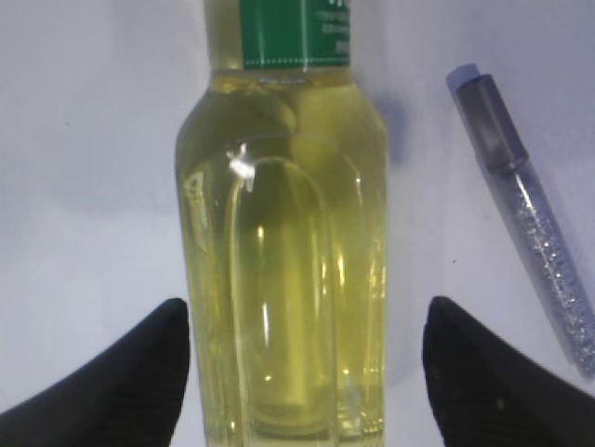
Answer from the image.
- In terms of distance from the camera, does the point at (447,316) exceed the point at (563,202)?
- No.
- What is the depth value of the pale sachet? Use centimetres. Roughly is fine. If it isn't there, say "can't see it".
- can't see it
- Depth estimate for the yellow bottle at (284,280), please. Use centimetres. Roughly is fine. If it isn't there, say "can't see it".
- 13 cm.
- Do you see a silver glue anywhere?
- Yes.
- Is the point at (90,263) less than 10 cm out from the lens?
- No.
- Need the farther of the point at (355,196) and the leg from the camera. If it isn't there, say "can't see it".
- can't see it
